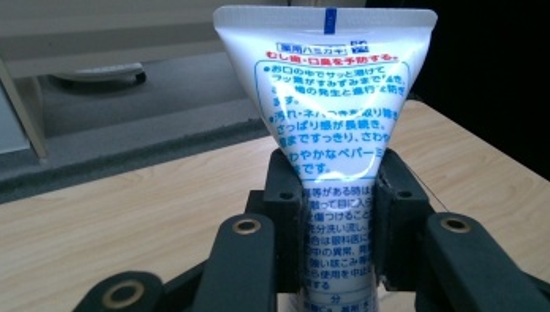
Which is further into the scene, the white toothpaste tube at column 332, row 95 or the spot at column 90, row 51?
the spot at column 90, row 51
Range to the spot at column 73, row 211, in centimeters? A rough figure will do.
about 38 centimeters
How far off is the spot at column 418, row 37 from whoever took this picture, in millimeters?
about 91 millimeters
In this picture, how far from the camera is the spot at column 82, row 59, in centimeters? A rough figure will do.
about 120 centimeters
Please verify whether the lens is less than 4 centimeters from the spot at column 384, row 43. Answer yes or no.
no
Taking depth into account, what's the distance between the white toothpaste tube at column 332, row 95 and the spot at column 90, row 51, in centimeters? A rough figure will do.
about 132 centimeters
